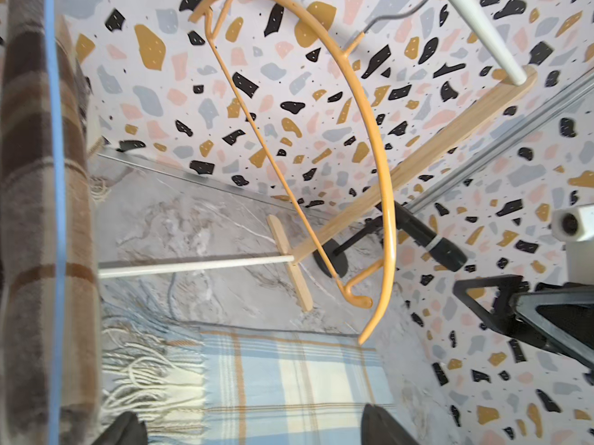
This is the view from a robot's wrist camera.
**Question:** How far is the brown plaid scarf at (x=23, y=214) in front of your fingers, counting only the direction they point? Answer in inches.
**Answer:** 4.4

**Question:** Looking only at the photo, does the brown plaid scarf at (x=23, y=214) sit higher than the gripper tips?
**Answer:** yes

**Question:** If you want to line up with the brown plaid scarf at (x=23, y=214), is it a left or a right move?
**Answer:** left

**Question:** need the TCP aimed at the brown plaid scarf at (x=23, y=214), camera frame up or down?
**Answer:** up

